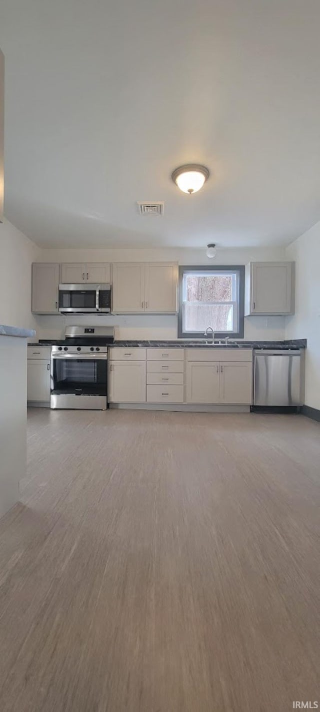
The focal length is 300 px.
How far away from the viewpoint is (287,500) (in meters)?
1.53

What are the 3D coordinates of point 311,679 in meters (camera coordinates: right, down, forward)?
(0.34, 0.73, 0.67)

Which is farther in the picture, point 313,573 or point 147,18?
point 147,18

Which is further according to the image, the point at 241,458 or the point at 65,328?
the point at 65,328

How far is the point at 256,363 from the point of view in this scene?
3.91 metres

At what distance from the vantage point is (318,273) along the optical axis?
346 centimetres

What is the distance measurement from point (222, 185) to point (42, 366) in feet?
10.0

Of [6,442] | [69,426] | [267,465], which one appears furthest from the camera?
[69,426]

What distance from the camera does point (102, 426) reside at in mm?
3059

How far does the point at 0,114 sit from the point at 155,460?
2075 mm

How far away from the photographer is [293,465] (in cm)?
204

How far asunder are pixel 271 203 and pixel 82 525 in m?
3.26

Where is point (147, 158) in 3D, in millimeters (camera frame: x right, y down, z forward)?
(-97, -1555, 2344)

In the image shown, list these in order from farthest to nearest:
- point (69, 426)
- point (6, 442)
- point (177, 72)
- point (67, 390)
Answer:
point (67, 390) > point (69, 426) > point (177, 72) > point (6, 442)

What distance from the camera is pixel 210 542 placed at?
1.17m

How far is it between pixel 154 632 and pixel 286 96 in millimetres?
2568

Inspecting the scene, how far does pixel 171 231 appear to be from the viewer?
381 centimetres

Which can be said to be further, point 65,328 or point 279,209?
point 65,328

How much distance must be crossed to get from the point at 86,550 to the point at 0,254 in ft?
11.2

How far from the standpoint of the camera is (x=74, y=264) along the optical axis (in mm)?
4281

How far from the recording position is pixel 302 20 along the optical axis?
1354 mm

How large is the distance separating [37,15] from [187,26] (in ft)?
2.24

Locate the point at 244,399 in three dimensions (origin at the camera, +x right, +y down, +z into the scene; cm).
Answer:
(111, 57, 392)
